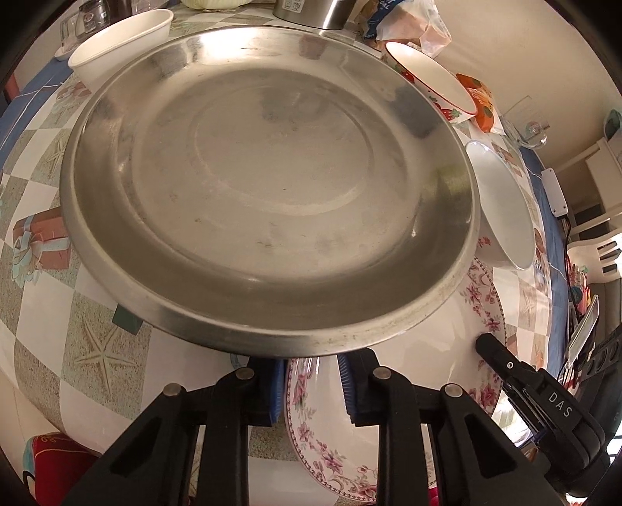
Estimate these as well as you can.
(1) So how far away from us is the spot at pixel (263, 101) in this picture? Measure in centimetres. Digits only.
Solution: 13
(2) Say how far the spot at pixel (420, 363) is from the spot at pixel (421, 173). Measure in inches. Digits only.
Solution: 5
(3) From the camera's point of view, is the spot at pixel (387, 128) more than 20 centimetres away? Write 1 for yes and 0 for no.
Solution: 0
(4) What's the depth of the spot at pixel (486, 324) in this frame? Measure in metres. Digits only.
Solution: 0.15
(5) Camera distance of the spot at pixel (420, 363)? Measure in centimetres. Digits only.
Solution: 14
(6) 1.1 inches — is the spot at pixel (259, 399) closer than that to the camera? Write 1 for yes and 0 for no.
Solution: 0
